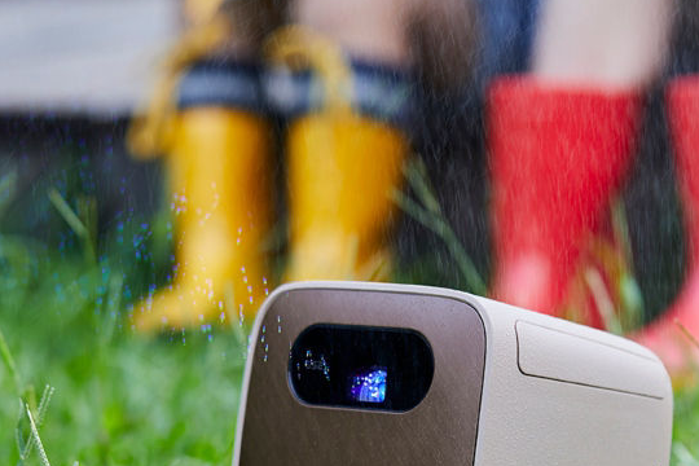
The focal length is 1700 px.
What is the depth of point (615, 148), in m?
1.459
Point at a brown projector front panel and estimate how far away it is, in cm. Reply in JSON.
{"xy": [357, 457], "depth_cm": 79.1}
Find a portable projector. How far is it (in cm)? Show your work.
Location: (439, 444)
Edge pixels: (237, 440), (667, 449)
Apparent size = √((667 − 237)² + (449 − 440)²) = 430 px
True size ≈ 20.0 cm
Depth = focal length × true size ÷ apparent size = 1700 × 20.0 ÷ 430 = 79.1 cm
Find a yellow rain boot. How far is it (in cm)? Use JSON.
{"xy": [210, 174], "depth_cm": 155.6}
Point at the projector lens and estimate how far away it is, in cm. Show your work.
Location: (360, 368)
Edge pixels: (288, 364), (431, 369)
Apparent size = √((431 − 288)² + (369 − 364)²) = 143 px
True size ≈ 6.8 cm
Depth = focal length × true size ÷ apparent size = 1700 × 6.8 ÷ 143 = 80.8 cm
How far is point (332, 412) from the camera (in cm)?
79.7
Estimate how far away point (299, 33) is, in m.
1.589
